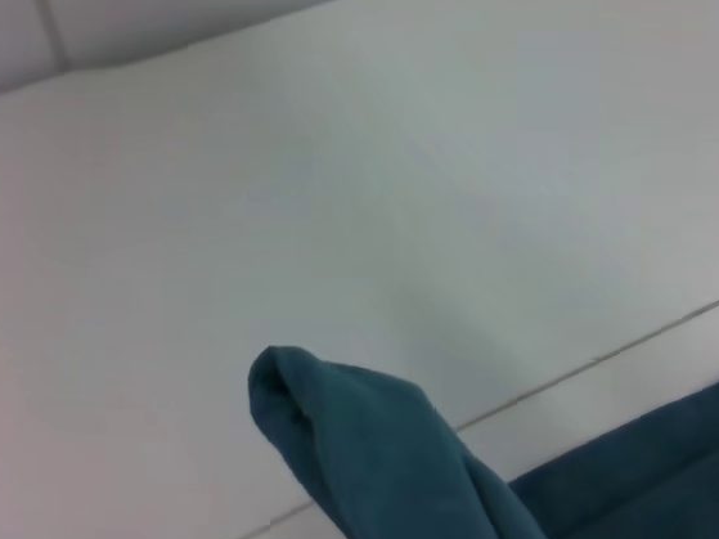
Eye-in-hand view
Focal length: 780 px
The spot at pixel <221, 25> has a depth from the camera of 0.852 metres.
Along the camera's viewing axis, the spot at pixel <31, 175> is 0.701 metres out.
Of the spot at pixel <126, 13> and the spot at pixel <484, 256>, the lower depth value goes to the spot at pixel <484, 256>.
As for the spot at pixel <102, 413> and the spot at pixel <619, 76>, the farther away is the spot at pixel <619, 76>.
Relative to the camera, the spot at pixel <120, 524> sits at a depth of 0.449 metres.
